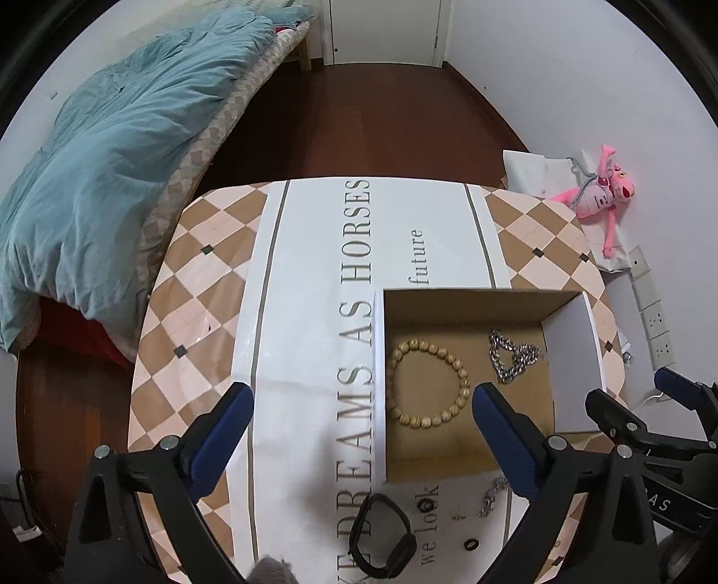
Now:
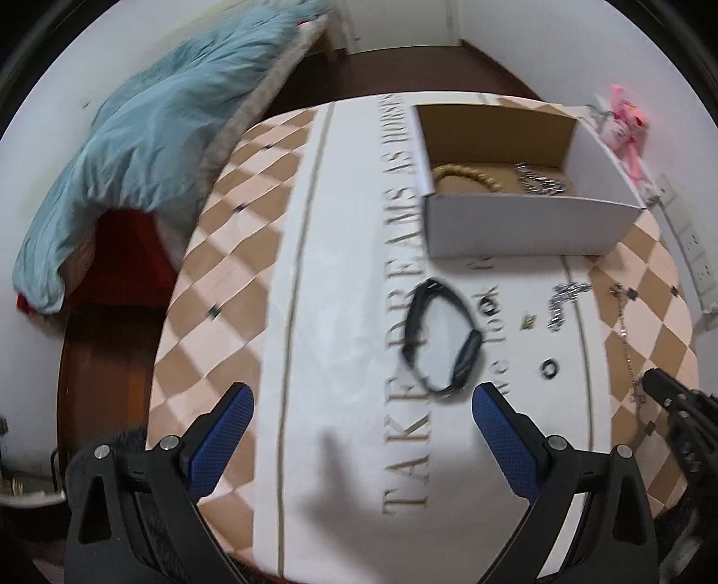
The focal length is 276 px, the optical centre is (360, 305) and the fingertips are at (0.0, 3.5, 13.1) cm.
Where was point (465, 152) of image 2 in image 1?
[432, 316]
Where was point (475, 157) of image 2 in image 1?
[447, 324]
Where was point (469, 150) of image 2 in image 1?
[438, 316]
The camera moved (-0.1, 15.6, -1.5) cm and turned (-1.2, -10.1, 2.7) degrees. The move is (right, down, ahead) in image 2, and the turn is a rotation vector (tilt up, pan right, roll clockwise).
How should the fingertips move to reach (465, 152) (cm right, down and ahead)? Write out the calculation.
Match in image 1: (432, 316)
Lens distortion: too large to triangulate
Depth by eye ≈ 22.4 cm
Right of the camera ≈ 10.1 cm
Down from the camera ≈ -14.9 cm
From the fingertips = (right, down, depth) - fingertips = (10.1, -14.9, 22.4) - (0.0, 3.5, 13.1) = (10.1, -18.4, 9.3) cm
Between the fingers? no
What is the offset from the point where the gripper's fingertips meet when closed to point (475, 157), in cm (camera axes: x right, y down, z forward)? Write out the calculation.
Match in image 1: (447, 324)
Lens distortion: too large to triangulate
Depth by eye ≈ 22.8 cm
Right of the camera ≈ 11.4 cm
Down from the camera ≈ -14.7 cm
From the fingertips = (right, down, depth) - fingertips = (11.4, -14.7, 22.8) - (0.0, 3.5, 13.1) = (11.4, -18.2, 9.7) cm
Between the fingers? no
